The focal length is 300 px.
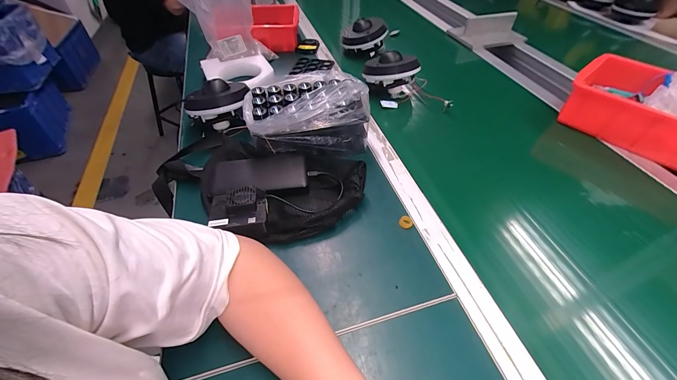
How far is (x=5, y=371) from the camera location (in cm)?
15.9

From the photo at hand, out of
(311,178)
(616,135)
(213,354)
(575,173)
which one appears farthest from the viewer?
(575,173)

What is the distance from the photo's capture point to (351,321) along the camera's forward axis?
35.5cm

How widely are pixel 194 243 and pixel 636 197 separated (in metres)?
0.79

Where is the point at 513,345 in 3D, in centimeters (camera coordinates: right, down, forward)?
(19.9, 17.8, 34.1)

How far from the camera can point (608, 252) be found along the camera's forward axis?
2.170 ft

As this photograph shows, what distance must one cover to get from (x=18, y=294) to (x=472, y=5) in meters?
1.70

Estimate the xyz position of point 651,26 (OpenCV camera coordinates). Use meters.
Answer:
(1.059, -0.553, 1.011)

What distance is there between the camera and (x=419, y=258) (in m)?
0.41

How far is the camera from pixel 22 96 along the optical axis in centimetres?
142.3

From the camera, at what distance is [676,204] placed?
532mm

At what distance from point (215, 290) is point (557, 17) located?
1.62 meters

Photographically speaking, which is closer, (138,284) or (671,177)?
(138,284)

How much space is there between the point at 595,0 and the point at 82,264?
5.397ft

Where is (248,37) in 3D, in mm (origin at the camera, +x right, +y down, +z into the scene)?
(-233, -395, 773)

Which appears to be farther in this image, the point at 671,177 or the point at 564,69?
the point at 564,69

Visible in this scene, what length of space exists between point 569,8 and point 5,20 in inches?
96.25

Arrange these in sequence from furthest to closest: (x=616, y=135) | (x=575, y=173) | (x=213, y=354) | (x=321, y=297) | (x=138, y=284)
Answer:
(x=575, y=173) → (x=616, y=135) → (x=321, y=297) → (x=213, y=354) → (x=138, y=284)

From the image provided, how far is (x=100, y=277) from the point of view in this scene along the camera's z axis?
0.21 meters

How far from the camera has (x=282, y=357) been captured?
282mm

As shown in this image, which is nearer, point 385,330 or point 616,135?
point 385,330

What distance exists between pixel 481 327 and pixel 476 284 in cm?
5.4

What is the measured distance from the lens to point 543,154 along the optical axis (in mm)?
702
